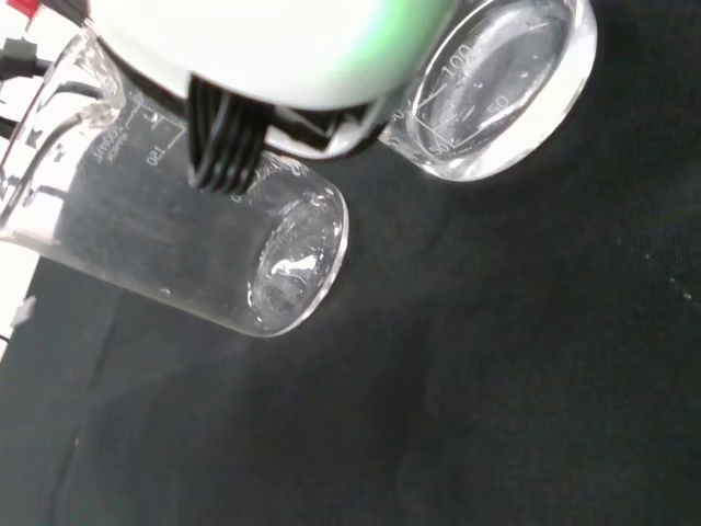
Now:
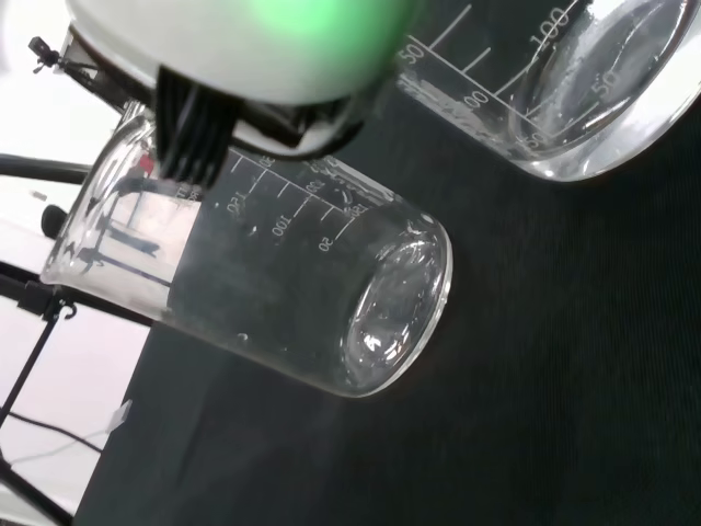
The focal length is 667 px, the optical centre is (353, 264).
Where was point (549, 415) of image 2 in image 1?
[409, 376]
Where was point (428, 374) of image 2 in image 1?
[322, 326]
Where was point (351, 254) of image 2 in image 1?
[261, 211]
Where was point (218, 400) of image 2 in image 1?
[130, 315]
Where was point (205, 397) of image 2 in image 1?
[116, 309]
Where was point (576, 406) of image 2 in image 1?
[429, 371]
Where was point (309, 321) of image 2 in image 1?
[222, 271]
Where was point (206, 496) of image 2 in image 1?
[121, 403]
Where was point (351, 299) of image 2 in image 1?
[257, 250]
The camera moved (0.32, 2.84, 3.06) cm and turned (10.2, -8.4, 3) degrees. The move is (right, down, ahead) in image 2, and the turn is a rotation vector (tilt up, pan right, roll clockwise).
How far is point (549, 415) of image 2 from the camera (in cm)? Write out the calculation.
Same point in image 1: (409, 376)
Lens distortion: small
Corrected for the turn = (409, 376) rotated by (-10.2, 8.4, -3) degrees = (524, 502)
Disparity in y = 502 - 415 = 87 px
Pixels from centre = 502 - 264 = 238 px
Depth = (focal length · move down - pixels from centre · move ahead) / disparity = (667 · 2.84 - 238 · 3.06) / 87 = (1894.28 - 728.28) / 87 = 1166 / 87 = 13.4 cm
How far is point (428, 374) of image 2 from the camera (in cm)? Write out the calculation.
Same point in image 1: (322, 326)
Lens distortion: small
Corrected for the turn = (322, 326) rotated by (-10.2, 8.4, -3) degrees = (427, 449)
Disparity in y = 449 - 374 = 75 px
Pixels from centre = 449 - 264 = 185 px
Depth = (focal length · move down - pixels from centre · move ahead) / disparity = (667 · 2.84 - 185 · 3.06) / 75 = (1894.28 - 566.1) / 75 = 1328.18 / 75 = 17.7 cm
